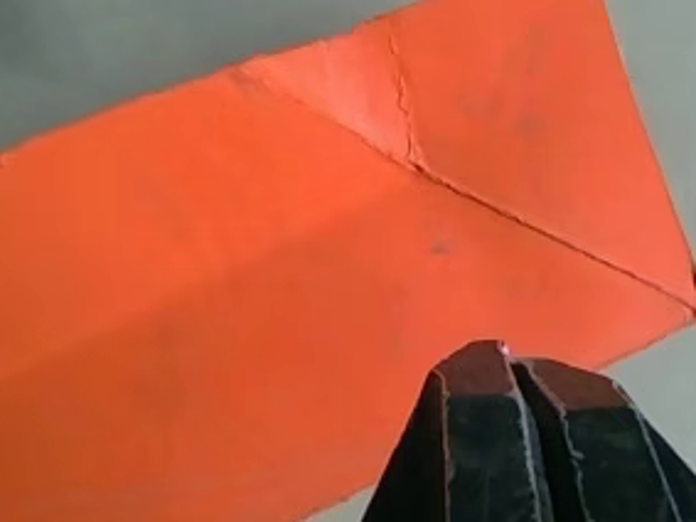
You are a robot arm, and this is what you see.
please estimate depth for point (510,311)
16.8 cm.
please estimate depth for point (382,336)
16.3 cm.
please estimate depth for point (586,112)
18.0 cm.
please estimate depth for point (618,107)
18.2 cm.
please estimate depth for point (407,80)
17.3 cm.
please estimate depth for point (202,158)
16.4 cm.
